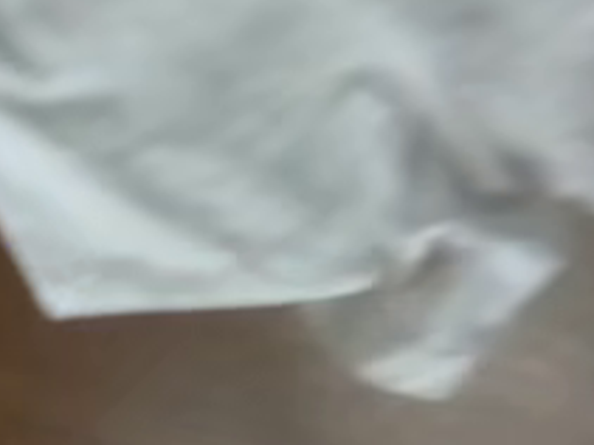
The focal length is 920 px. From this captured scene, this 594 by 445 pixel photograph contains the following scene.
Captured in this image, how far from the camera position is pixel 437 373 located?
336 millimetres

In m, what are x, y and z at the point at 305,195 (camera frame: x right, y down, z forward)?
(0.002, -0.008, 0.287)

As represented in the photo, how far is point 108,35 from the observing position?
0.816 ft

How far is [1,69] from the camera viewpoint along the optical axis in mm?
251

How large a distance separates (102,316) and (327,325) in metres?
0.076

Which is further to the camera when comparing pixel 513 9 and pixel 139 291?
pixel 139 291

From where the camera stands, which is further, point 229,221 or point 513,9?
point 229,221

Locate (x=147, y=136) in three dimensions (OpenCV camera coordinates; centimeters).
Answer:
(-4.4, -2.5, 26.9)

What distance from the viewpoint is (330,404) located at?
1.122ft

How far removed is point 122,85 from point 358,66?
6.6cm

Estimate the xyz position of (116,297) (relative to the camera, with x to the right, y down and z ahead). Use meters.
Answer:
(-0.060, 0.025, 0.302)

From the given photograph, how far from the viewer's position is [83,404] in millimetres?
330

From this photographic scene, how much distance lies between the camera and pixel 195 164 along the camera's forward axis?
0.276 meters

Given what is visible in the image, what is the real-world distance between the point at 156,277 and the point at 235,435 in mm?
81

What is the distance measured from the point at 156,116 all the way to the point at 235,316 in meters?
0.081

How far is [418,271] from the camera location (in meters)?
0.308

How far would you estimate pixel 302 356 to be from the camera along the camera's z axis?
327mm

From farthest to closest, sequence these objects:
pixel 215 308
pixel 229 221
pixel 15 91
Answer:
1. pixel 215 308
2. pixel 229 221
3. pixel 15 91

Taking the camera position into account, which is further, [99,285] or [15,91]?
[99,285]

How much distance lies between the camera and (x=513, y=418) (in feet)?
1.161

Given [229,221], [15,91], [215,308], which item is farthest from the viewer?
[215,308]
